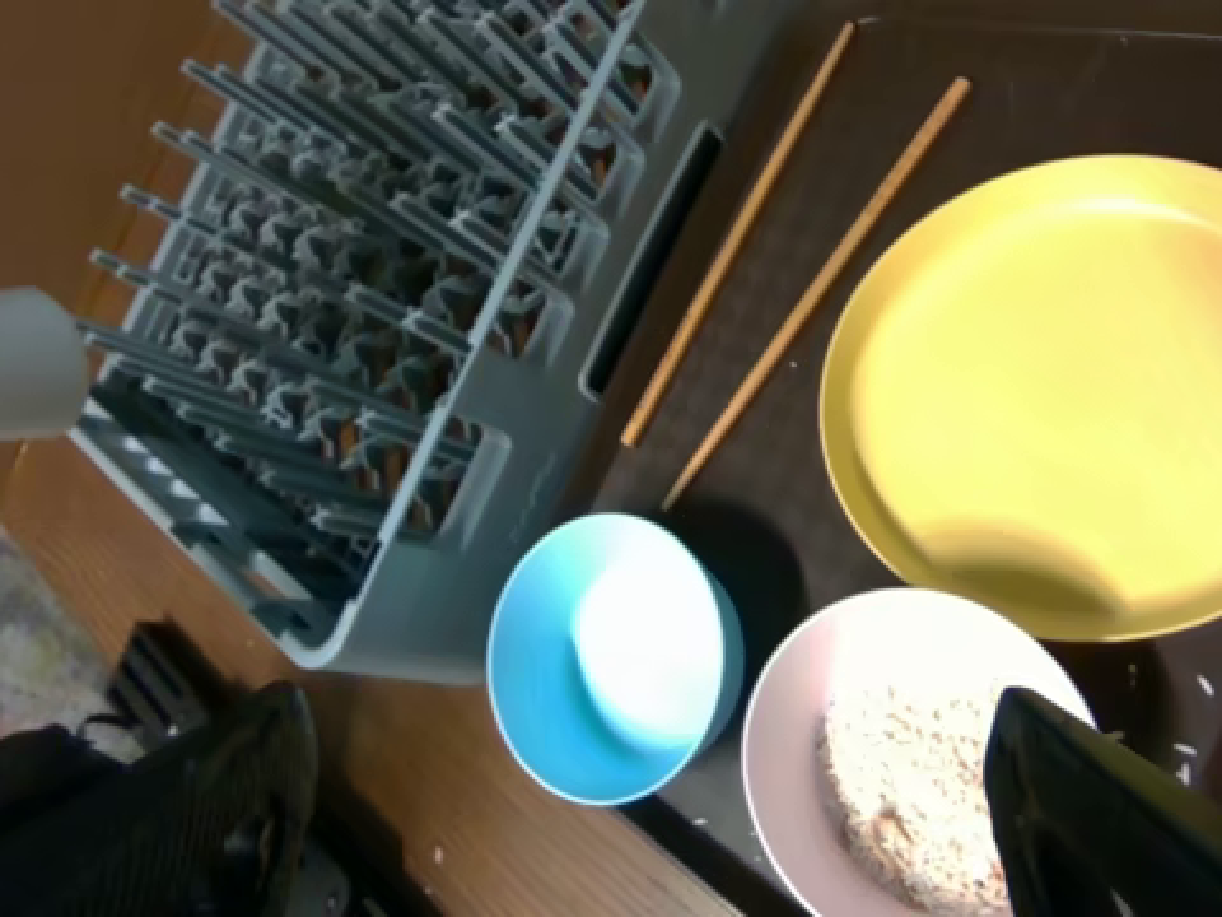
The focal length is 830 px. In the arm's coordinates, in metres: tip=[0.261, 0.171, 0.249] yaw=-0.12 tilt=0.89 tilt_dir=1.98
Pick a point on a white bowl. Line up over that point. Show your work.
White bowl: pixel (905, 635)
Where the gripper would land: (1010, 727)
Error right in the image ≈ -0.026 m
Error up in the image ≈ 0.032 m
Image right, in the arm's axes = (cos(yaw), sin(yaw)) = (cos(-0.12), sin(-0.12)) = (0.993, -0.120)
Image up, in the arm's axes = (-sin(yaw), cos(yaw)) = (0.120, 0.993)
Move = error right × image right + error up × image up = -0.026 × (0.993, -0.120) + 0.032 × (0.120, 0.993) = (-0.022, 0.035) m
Goal = tip + move = (0.261, 0.171) + (-0.022, 0.035) = (0.239, 0.206) m
Distance to move = √((-0.022)² + 0.035²) = 0.041 m
Lined up before moving (within 0.02 m)? 0.041 ≥ 0.02, so no
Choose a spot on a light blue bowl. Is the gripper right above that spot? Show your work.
Light blue bowl: pixel (614, 638)
Where the gripper would land: (1010, 727)
Error right in the image ≈ -0.171 m
Error up in the image ≈ 0.040 m
Image right, in the arm's axes = (cos(yaw), sin(yaw)) = (cos(-0.12), sin(-0.12)) = (0.993, -0.120)
Image up, in the arm's axes = (-sin(yaw), cos(yaw)) = (0.120, 0.993)
Move = error right × image right + error up × image up = -0.171 × (0.993, -0.120) + 0.040 × (0.120, 0.993) = (-0.165, 0.060) m
Goal = tip + move = (0.261, 0.171) + (-0.165, 0.060) = (0.096, 0.231) m
Distance to move = √((-0.165)² + 0.060²) = 0.176 m
Lined up (within 0.02 m)? 0.176 ≥ 0.02, so no
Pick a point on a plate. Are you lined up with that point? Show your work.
Plate: pixel (1108, 373)
Where the gripper would land: (1010, 727)
Error right in the image ≈ 0.051 m
Error up in the image ≈ 0.130 m
Image right, in the arm's axes = (cos(yaw), sin(yaw)) = (cos(-0.12), sin(-0.12)) = (0.993, -0.120)
Image up, in the arm's axes = (-sin(yaw), cos(yaw)) = (0.120, 0.993)
Move = error right × image right + error up × image up = 0.051 × (0.993, -0.120) + 0.130 × (0.120, 0.993) = (0.066, 0.123) m
Goal = tip + move = (0.261, 0.171) + (0.066, 0.123) = (0.327, 0.294) m
Distance to move = √(0.066² + 0.123²) = 0.140 m
Lined up (within 0.02 m)? 0.140 ≥ 0.02, so no
